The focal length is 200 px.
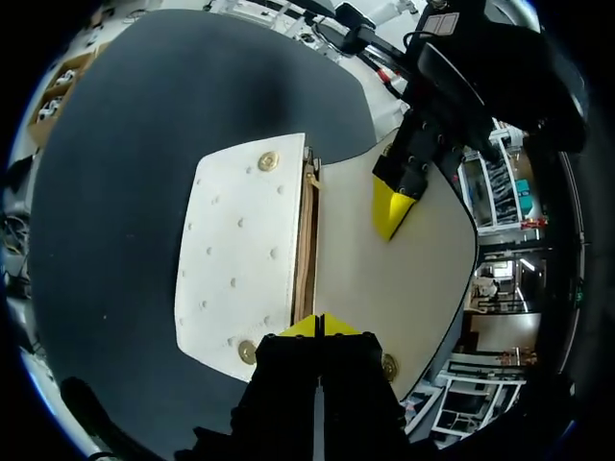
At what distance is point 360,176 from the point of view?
0.158 metres

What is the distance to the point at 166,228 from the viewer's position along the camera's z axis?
0.184 m

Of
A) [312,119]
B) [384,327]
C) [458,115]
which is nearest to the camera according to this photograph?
[458,115]

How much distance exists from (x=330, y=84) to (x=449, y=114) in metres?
0.456

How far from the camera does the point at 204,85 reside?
0.209 m

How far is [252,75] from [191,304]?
1.228ft

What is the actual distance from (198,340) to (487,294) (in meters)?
5.366

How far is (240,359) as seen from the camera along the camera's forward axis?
13.3 centimetres

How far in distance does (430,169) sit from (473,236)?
49 millimetres

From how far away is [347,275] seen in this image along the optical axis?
15.3 cm

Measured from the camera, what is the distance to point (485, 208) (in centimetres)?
192.0

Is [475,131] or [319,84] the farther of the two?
[319,84]

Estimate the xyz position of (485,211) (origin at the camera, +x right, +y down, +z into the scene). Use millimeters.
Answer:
(2120, -335, 1918)

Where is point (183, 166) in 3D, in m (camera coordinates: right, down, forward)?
(-0.167, -0.088, 0.199)

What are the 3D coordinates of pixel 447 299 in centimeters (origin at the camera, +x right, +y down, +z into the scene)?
(6.7, 3.2, 8.7)

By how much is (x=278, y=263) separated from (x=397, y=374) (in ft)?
0.361

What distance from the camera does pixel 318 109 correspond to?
36.4 centimetres

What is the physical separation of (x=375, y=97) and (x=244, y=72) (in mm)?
2673

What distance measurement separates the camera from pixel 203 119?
0.214 m

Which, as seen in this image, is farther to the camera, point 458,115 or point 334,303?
point 334,303

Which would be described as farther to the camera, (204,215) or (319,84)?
(319,84)

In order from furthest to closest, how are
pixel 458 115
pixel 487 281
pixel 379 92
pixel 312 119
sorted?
1. pixel 487 281
2. pixel 379 92
3. pixel 312 119
4. pixel 458 115

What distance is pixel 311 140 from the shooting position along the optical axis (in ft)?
1.124
